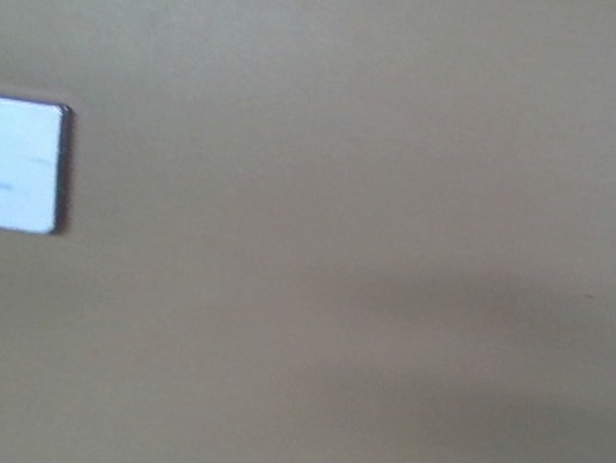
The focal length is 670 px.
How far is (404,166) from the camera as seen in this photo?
17.57 inches

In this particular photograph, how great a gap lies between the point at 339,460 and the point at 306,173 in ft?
0.692

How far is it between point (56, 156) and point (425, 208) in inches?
9.69

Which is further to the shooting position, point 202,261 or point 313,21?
point 202,261

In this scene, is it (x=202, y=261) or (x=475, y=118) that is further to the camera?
(x=202, y=261)

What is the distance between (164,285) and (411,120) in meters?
0.205

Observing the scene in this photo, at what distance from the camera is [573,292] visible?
1.471 ft

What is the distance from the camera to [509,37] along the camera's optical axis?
425 millimetres

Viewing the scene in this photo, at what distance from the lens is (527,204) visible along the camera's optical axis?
1.450 feet

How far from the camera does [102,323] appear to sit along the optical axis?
48.7 centimetres

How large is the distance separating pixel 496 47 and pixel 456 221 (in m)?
0.117

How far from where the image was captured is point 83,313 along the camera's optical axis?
19.19 inches

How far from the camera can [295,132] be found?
0.450 m

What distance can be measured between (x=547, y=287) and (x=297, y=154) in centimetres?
19.5

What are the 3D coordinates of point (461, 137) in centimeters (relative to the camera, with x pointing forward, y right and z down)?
(43.9, 10.3, -6.3)

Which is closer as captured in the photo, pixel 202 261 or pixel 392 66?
pixel 392 66

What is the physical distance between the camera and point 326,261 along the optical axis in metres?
0.463

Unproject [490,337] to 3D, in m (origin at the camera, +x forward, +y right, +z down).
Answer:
(0.460, 0.129, 0.075)

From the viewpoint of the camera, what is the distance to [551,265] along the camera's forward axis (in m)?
0.447

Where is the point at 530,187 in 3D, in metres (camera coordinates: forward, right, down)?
(0.440, 0.151, -0.030)

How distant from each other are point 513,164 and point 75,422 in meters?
0.364
